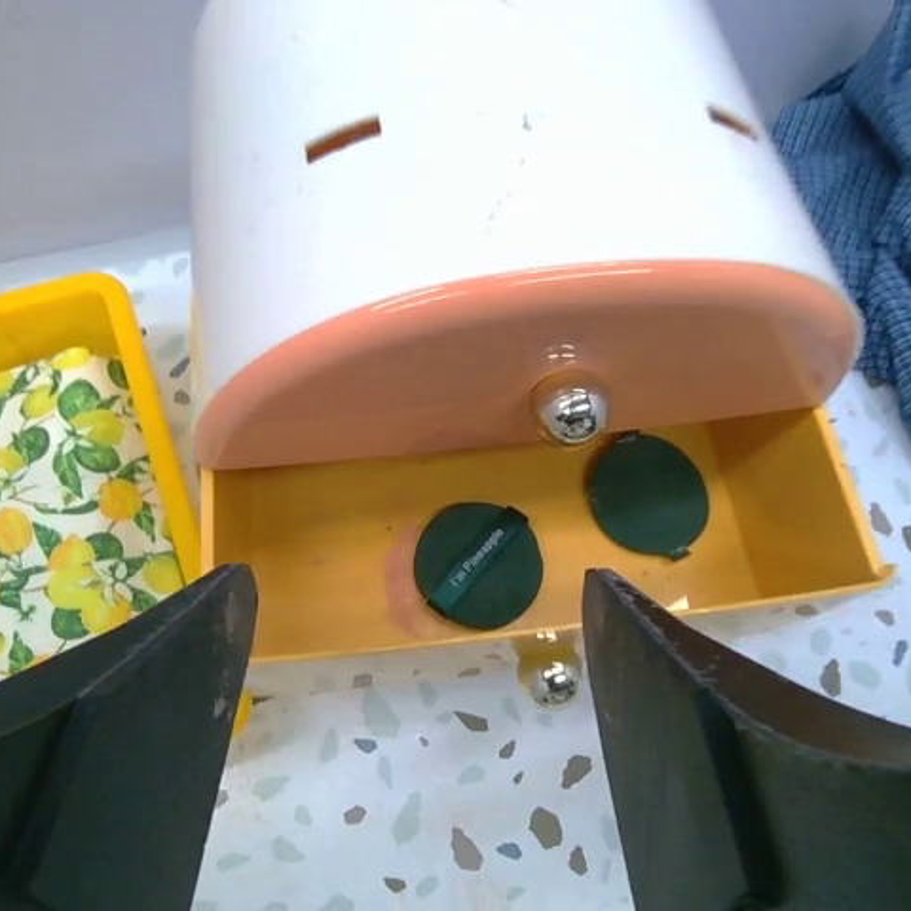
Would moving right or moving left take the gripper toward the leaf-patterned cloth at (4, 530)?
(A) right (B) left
B
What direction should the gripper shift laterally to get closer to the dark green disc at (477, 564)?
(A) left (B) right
B
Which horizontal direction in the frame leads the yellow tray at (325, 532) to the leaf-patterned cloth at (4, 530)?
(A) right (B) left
B
